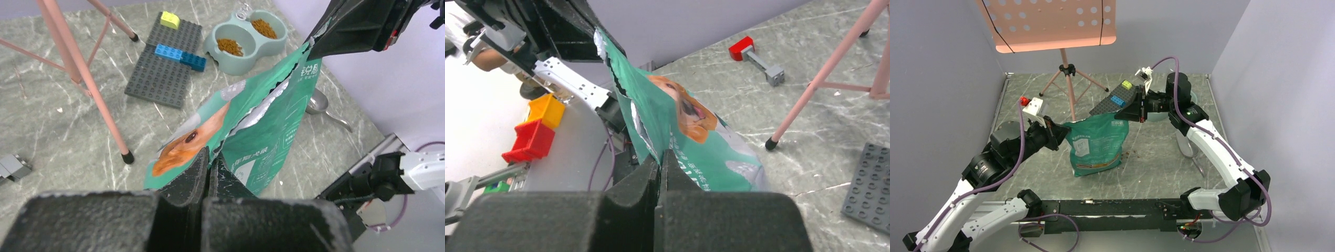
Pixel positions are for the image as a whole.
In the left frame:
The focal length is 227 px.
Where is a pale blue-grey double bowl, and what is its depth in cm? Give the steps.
Pixel: (247, 64)
Edge pixels: (231, 15), (257, 60)
Span in the image = √((257 - 231)² + (60 - 15)²) = 52 px
Real span ≈ 15.6 cm
Distance from the camera = focal length × real span / span in the image = 227 × 15.6 / 52 = 68.1 cm
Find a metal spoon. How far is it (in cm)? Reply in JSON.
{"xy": [317, 104], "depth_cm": 66.7}
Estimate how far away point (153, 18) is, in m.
0.64
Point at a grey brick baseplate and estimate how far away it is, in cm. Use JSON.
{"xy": [165, 62], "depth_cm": 56.2}
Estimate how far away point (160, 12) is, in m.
0.63
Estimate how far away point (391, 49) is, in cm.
64.7
